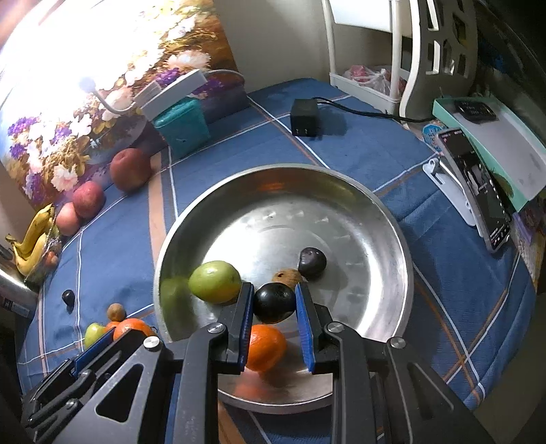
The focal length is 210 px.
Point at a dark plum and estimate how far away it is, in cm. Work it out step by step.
Location: (312, 261)
Endpoints: (309, 281), (315, 248)
Size in the image = √((315 − 309)² + (281 − 248)²) = 34 px
Physical size ≈ 3.1 cm
Distance = focal length × physical size ÷ size in the image = 210 × 3.1 ÷ 34 = 19.1 cm
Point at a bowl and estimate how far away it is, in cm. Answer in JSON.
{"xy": [392, 307], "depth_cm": 14.0}
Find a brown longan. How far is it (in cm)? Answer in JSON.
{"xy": [287, 275], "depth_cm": 16.9}
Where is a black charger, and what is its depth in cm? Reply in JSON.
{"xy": [304, 116], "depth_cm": 26.1}
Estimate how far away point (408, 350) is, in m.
0.059
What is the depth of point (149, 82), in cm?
25.9
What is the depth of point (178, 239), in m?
0.205
